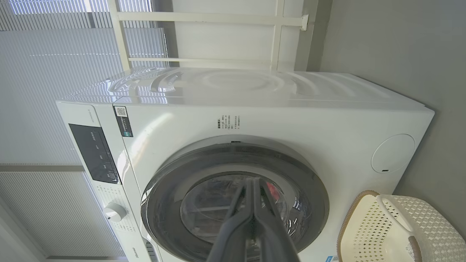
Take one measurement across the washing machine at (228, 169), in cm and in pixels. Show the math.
True size ≈ 73.9 cm
Edges: (85, 169), (404, 169)
Size in pixels = 404 - 85 = 319 px
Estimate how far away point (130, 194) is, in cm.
49.7
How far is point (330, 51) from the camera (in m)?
0.913
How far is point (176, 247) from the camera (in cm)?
51.7
